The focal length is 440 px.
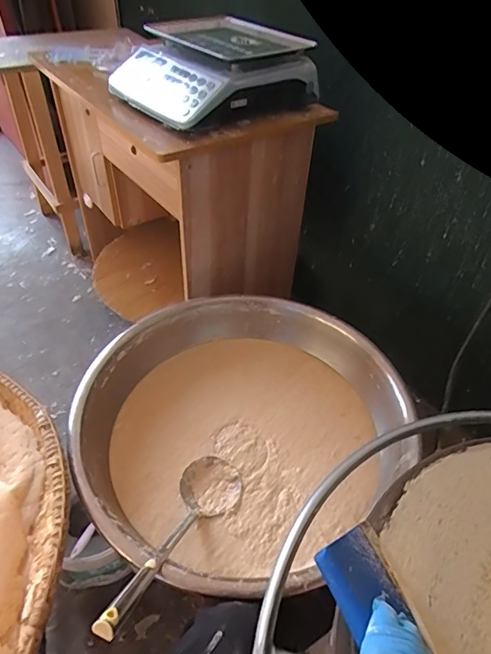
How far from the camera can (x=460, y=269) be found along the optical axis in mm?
1058

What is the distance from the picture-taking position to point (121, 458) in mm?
831

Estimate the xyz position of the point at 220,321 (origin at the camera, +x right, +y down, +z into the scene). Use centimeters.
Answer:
(-5.8, -1.1, 100.3)

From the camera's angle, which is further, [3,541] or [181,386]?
[181,386]

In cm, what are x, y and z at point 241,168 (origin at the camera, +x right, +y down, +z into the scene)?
(-0.7, -32.6, 90.9)

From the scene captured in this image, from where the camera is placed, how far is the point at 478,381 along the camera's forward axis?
1156mm

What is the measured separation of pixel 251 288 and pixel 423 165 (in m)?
0.502

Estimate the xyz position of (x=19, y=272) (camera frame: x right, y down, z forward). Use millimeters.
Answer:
(-862, -207, 1675)

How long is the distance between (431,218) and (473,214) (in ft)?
0.360

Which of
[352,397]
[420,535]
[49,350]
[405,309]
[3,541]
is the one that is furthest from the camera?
[49,350]

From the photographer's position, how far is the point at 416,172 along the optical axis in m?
1.031

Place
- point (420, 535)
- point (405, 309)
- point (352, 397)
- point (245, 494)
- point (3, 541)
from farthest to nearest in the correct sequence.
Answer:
point (405, 309) > point (352, 397) > point (245, 494) > point (3, 541) > point (420, 535)

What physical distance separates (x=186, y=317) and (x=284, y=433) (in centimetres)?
32.7

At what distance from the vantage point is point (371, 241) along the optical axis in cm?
124.7

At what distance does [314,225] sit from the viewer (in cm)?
140.2

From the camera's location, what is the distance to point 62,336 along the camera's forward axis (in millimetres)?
1465

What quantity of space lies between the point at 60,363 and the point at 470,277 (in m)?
1.178

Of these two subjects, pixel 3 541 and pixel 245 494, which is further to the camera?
pixel 245 494

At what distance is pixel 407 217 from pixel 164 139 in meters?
0.642

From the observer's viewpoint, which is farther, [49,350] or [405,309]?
[49,350]

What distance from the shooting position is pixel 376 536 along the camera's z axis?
1.578 feet

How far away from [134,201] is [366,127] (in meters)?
0.651

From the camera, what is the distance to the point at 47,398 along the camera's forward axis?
1307 mm
